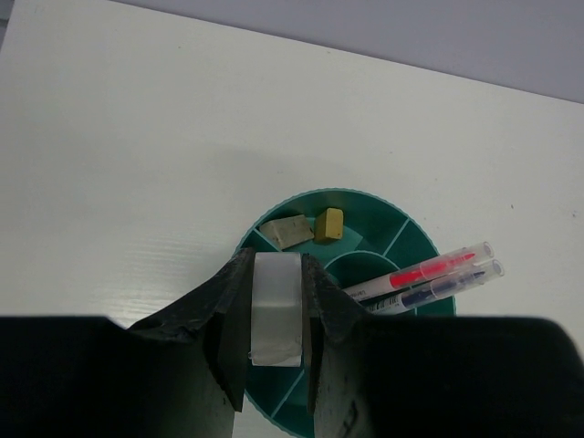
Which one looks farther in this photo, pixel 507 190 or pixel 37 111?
pixel 507 190

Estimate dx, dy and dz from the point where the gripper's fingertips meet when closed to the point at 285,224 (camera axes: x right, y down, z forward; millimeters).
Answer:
(1, -15, 92)

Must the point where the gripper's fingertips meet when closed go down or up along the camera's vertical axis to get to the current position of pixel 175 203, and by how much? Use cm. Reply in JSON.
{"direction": "up", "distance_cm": 3.3}

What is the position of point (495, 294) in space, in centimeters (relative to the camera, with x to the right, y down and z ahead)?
(19.9, 7.0, 34.7)

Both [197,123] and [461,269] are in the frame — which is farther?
[197,123]

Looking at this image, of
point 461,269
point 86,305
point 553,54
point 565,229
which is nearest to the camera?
point 461,269

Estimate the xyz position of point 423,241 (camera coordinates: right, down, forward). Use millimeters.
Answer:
(87, 13, 237)

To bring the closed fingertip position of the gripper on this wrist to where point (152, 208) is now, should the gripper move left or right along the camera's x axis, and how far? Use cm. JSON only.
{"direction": "left", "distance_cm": 10.7}

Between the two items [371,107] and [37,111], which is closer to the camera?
[37,111]

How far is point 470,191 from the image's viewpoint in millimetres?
368

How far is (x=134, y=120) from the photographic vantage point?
304 millimetres

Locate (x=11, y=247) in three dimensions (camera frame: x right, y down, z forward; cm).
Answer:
(-20.7, 1.9, 26.1)

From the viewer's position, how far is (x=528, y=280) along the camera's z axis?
359 millimetres

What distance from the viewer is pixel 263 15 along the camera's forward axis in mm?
334

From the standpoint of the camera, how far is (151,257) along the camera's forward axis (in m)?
0.282

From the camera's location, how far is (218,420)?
0.081 metres

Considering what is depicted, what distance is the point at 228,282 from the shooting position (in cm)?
10.7

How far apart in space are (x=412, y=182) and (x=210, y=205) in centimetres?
19.7

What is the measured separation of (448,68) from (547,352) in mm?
427

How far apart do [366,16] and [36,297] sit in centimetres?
36.2

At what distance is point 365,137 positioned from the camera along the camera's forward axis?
35.3 centimetres

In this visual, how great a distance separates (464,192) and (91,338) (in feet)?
1.270

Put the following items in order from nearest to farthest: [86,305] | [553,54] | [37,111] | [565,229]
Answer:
[86,305], [37,111], [553,54], [565,229]

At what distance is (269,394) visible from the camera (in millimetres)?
196

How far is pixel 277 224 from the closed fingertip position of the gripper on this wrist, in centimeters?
8.8

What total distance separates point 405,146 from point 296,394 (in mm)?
261
